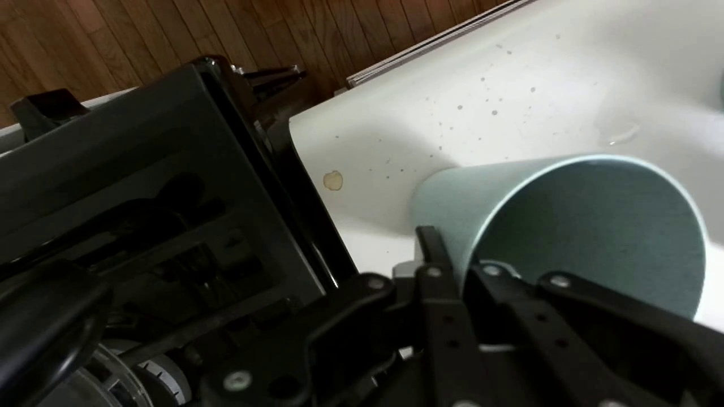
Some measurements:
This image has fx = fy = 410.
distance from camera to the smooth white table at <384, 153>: 10 in.
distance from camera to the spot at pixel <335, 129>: 9 in.
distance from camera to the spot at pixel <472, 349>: 3 in.
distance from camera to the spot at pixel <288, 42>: 42 in.
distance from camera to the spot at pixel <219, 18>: 41 in.
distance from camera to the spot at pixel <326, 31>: 42 in.
